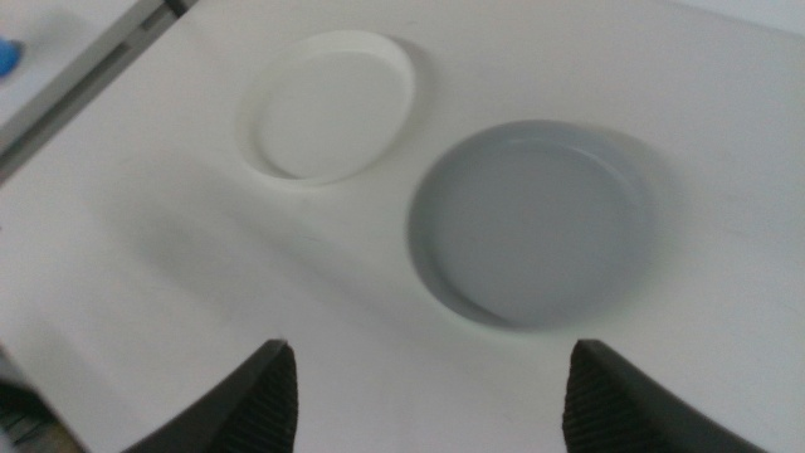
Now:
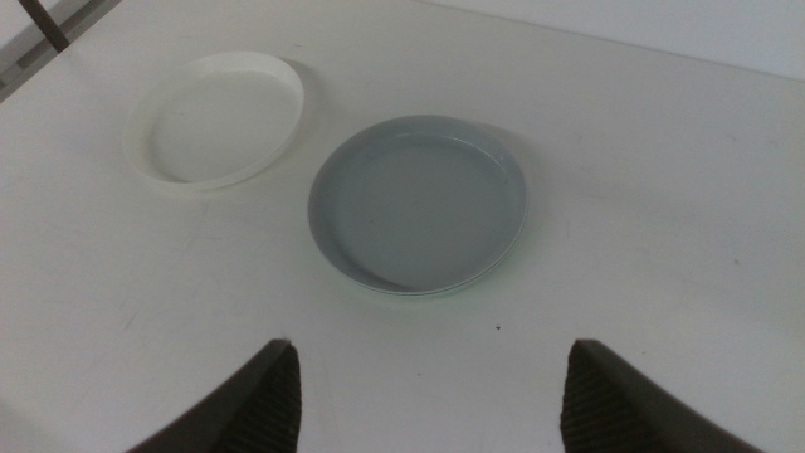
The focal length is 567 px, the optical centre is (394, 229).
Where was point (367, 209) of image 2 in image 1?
[470, 224]
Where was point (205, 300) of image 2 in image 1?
[298, 303]
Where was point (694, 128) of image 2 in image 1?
out of view
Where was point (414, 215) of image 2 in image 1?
[521, 237]
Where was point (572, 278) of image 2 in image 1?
[701, 336]
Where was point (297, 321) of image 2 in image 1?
[386, 340]
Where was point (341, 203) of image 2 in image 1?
[442, 214]
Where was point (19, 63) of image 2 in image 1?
[143, 26]
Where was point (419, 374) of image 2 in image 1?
[510, 421]
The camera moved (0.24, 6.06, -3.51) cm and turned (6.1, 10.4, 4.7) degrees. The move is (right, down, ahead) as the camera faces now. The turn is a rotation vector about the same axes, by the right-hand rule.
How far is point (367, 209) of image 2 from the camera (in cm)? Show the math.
Match in image 1: (470, 224)
Lens distortion: small
Corrected for the turn = (470, 224) rotated by (-6.1, -10.4, -4.7) degrees = (369, 282)
Disparity in y = 282 − 209 = 73 px
Pixels from centre = 282 − 229 = 53 px
Depth = (focal length × move down − pixels from centre × move ahead) / disparity = (567 × 6.06 − 53 × (-3.51)) / 73 = (3436.02 − (-186.03)) / 73 = 3622.05 / 73 = 49.6 cm
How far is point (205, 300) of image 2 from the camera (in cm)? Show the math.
Match in image 1: (298, 303)
Lens distortion: small
Corrected for the turn = (298, 303) rotated by (-6.1, -10.4, -4.7) degrees = (194, 383)
Disparity in y = 383 − 300 = 83 px
Pixels from centre = 383 − 229 = 154 px
Depth = (focal length × move down − pixels from centre × move ahead) / disparity = (567 × 6.06 − 154 × (-3.51)) / 83 = (3436.02 − (-540.54)) / 83 = 3976.56 / 83 = 47.9 cm
